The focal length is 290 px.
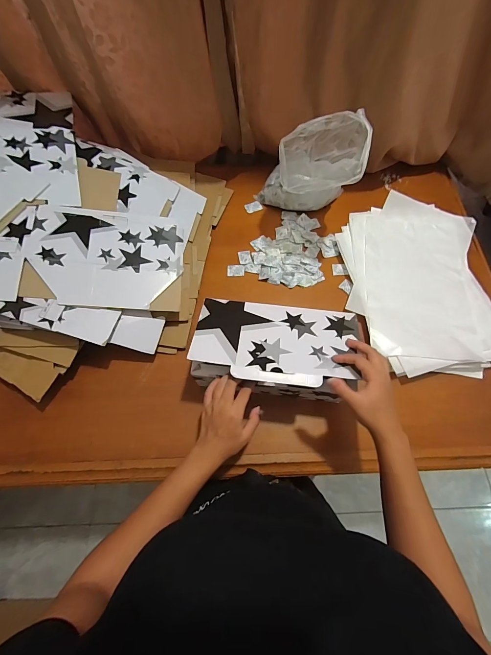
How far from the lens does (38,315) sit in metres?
0.513

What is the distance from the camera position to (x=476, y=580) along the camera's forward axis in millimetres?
1091

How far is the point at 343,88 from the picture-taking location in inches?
23.21

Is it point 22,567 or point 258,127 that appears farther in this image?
point 22,567

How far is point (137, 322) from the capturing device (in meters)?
0.571

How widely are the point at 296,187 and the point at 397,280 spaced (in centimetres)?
30.6

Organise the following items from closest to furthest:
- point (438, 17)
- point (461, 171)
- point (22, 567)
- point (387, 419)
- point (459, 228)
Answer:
point (387, 419), point (438, 17), point (459, 228), point (461, 171), point (22, 567)

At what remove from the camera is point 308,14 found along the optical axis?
1.685ft

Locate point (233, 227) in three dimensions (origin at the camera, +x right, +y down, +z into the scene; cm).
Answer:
(-3.0, -25.0, 72.8)

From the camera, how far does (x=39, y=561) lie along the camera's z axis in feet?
3.754

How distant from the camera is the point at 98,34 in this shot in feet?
1.721

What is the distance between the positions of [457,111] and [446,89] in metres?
0.085

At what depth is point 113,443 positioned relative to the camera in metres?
0.558

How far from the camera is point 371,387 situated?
0.400m

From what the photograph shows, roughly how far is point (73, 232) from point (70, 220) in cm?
2.9

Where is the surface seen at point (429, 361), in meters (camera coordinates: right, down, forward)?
(0.355, 0.066, 0.561)

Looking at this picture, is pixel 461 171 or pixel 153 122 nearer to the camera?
pixel 153 122

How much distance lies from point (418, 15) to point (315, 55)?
17.4 cm

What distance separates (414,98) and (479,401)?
623mm

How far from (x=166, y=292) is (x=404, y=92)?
60.2 centimetres

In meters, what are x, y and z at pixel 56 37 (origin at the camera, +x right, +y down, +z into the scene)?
(-0.352, -0.540, 0.543)

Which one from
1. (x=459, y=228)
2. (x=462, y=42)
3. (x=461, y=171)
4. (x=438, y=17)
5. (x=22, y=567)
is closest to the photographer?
(x=438, y=17)

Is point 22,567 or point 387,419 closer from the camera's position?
point 387,419
